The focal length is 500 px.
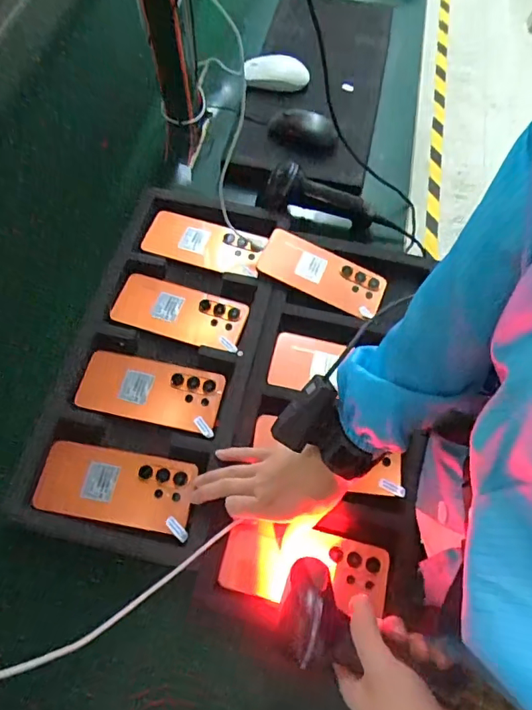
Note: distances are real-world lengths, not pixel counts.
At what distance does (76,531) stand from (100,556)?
0.039 meters

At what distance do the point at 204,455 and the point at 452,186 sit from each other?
1483 mm

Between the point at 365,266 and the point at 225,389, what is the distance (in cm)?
25.7

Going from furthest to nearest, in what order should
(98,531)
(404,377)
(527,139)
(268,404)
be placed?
(268,404) > (98,531) > (404,377) > (527,139)

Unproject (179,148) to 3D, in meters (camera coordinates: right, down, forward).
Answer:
(-0.135, -0.321, 0.777)

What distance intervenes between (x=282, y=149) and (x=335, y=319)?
11.63 inches

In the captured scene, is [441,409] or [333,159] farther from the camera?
[333,159]

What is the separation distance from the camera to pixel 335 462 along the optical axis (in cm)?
44.9

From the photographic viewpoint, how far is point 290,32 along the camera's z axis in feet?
3.173

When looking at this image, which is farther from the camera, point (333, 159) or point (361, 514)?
point (333, 159)

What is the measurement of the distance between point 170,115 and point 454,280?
565mm

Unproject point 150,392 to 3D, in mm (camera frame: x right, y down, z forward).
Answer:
(-139, 45, 603)

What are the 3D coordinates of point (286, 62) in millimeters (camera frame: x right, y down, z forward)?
(32, -465, 794)

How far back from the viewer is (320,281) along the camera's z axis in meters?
0.661

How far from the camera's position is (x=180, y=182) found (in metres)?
0.794

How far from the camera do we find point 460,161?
169.7 cm

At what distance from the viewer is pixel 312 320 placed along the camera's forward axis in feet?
2.109

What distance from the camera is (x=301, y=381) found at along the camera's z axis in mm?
609

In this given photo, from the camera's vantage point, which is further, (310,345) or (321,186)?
(321,186)

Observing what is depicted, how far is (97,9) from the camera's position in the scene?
0.648 m

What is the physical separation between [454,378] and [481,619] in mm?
165

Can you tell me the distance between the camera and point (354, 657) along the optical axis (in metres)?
0.383

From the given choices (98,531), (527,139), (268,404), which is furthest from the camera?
(268,404)
